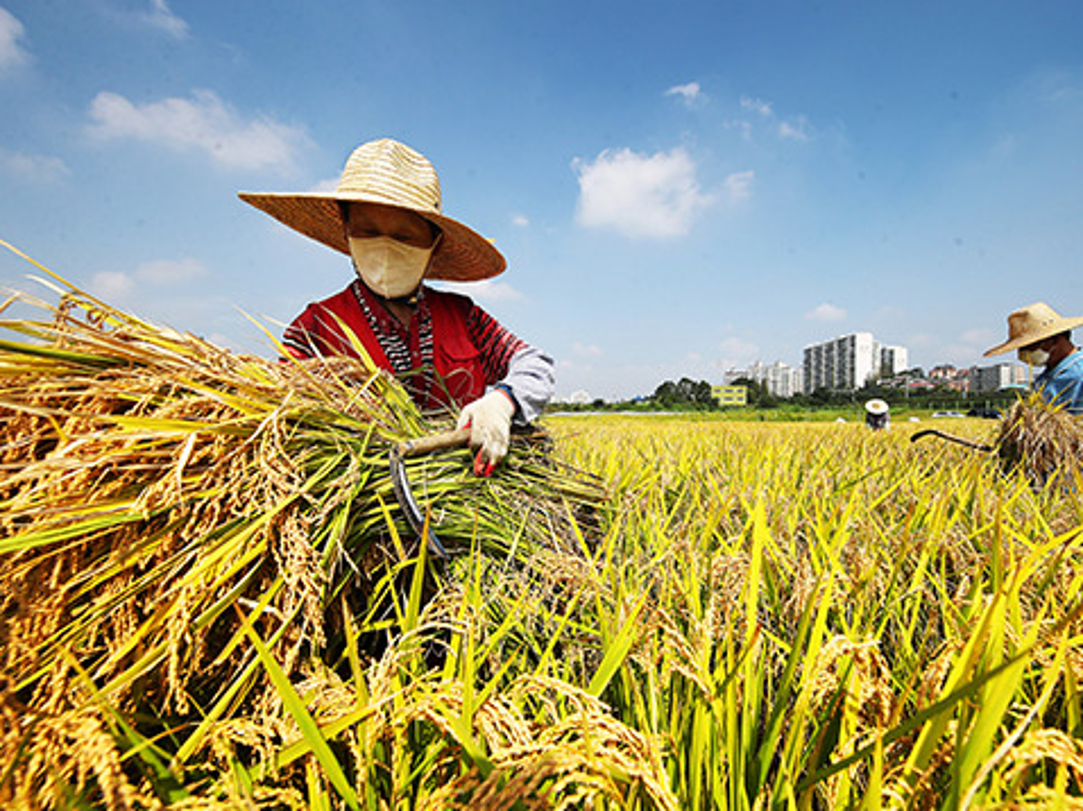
width of the white face mask near (388, 266) (centimetres) ... 13
more distant of the white glove / the hat crown near (390, 177) ... hat crown
object length the straw hat near (395, 191) (centimetres) ... 47
